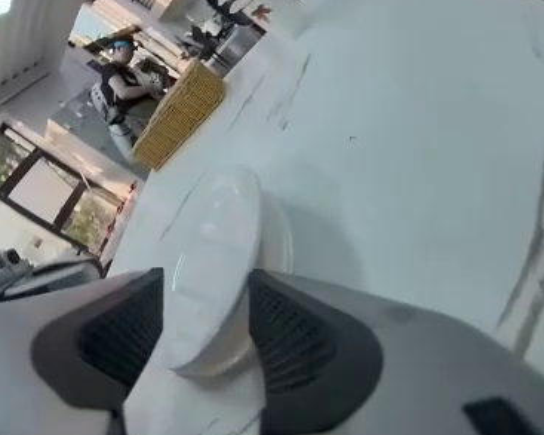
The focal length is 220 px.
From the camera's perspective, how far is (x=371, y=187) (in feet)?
0.451

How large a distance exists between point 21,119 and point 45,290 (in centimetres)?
350.9

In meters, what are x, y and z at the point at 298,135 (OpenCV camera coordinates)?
(0.027, -0.075, 0.205)

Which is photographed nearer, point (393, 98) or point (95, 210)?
point (393, 98)

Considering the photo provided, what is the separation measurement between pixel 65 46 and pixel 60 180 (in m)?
2.159

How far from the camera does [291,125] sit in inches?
8.68

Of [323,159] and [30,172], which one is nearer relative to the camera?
[323,159]

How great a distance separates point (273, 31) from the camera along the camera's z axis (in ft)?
0.981

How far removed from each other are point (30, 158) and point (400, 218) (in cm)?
375.5

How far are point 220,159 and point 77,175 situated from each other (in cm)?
339.9

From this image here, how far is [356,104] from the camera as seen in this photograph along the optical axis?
170 millimetres

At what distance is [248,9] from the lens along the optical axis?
26.0 centimetres

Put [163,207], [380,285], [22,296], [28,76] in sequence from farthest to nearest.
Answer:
[28,76] → [163,207] → [22,296] → [380,285]

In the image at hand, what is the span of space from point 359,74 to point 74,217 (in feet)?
11.145

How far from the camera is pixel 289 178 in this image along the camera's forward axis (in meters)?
0.189

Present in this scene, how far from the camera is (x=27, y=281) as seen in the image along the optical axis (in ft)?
0.494

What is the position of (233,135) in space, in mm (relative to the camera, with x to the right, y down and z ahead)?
(-53, -117, 306)

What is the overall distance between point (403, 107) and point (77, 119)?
3.247 metres

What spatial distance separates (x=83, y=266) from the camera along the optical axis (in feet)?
0.581

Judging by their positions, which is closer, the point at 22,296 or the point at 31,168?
the point at 22,296

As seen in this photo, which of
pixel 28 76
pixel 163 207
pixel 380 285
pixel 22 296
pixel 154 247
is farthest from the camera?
pixel 28 76

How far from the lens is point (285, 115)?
0.235m

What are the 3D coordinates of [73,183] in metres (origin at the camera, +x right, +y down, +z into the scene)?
(-2.767, -0.354, 2.330)
